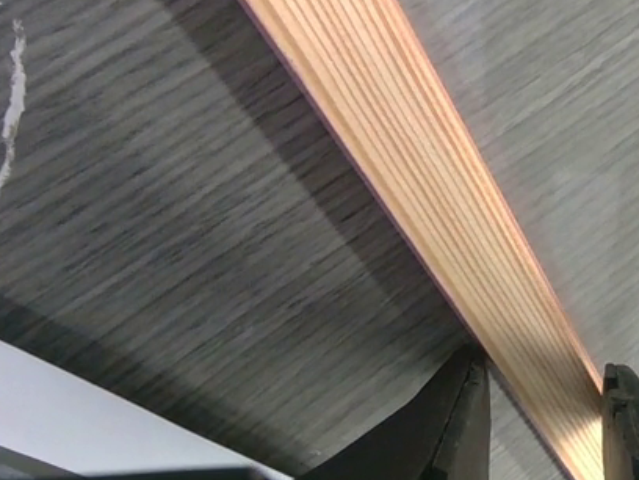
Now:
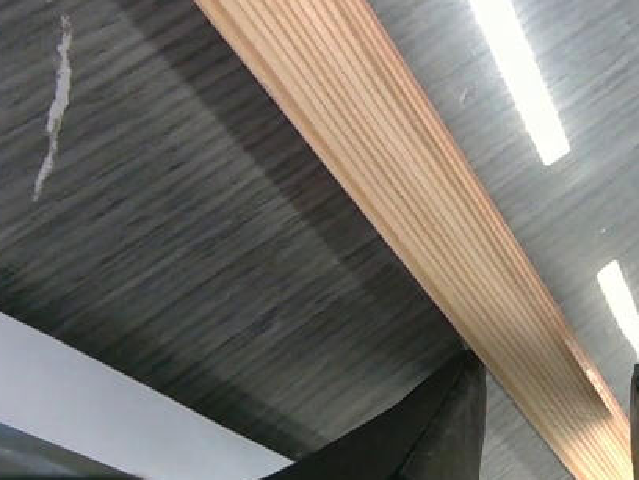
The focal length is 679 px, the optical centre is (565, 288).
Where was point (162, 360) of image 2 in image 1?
[130, 367]
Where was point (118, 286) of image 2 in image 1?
[83, 293]
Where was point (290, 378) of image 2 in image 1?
[264, 383]
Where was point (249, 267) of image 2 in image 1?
[218, 272]
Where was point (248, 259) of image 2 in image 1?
[216, 264]
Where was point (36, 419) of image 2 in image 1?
[2, 428]
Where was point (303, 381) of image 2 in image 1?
[277, 386]
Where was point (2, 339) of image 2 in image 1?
out of view
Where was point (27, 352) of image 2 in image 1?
out of view
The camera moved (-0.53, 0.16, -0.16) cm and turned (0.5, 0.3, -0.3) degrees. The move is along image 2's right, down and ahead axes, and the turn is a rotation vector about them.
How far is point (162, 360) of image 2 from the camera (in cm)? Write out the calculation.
Match in image 1: (130, 367)
Lens distortion: small
Corrected for the turn = (130, 367) rotated by (-0.5, -0.3, 0.3) degrees = (124, 371)
Shift in x = 124 - 162 = -38 px
Pixels from centre = 124 - 565 = -441 px
Depth = (focal length * move right - pixels from centre * move ahead) / shift = (679 * (-0.53) - (-441) * (-0.16)) / (-38) = (-359.87 - 70.56) / (-38) = -430.43 / (-38) = 11.3 cm
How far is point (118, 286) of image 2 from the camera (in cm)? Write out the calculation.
Match in image 1: (83, 293)
Lens distortion: small
Corrected for the turn = (83, 293) rotated by (-0.5, -0.3, 0.3) degrees = (78, 296)
Shift in x = 78 - 118 = -40 px
Pixels from centre = 78 - 565 = -487 px
Depth = (focal length * move right - pixels from centre * move ahead) / shift = (679 * (-0.53) - (-487) * (-0.16)) / (-40) = (-359.87 - 77.92) / (-40) = -437.79 / (-40) = 10.9 cm
